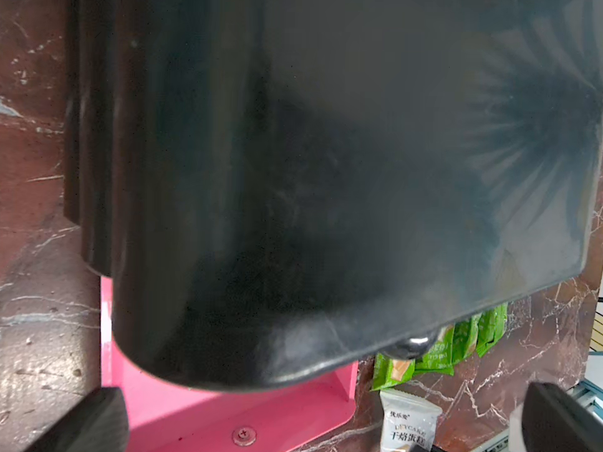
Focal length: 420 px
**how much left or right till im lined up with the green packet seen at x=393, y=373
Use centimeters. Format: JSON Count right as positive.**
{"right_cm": 6}

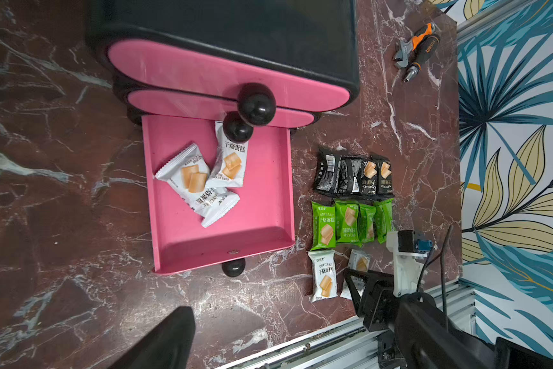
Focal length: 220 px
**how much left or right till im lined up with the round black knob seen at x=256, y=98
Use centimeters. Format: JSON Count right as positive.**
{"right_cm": -3}

